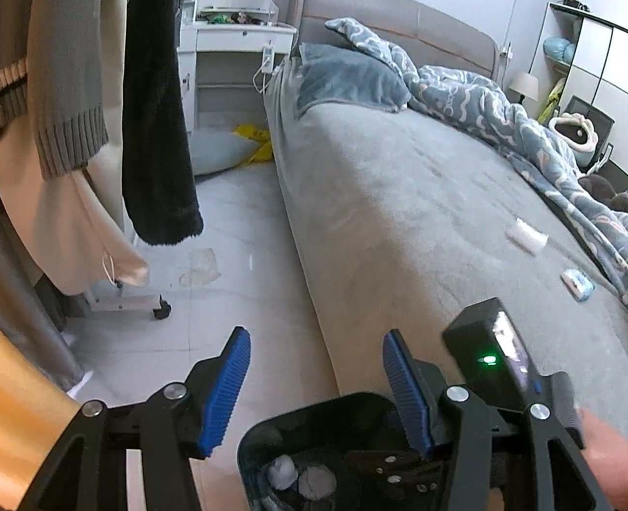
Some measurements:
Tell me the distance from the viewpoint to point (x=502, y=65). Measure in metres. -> 1.699 m
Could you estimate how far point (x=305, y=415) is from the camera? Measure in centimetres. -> 34.8 cm
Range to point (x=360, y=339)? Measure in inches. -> 18.3 in
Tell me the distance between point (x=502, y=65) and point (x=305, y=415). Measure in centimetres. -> 268.3 cm
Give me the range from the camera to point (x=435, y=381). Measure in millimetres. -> 82 mm
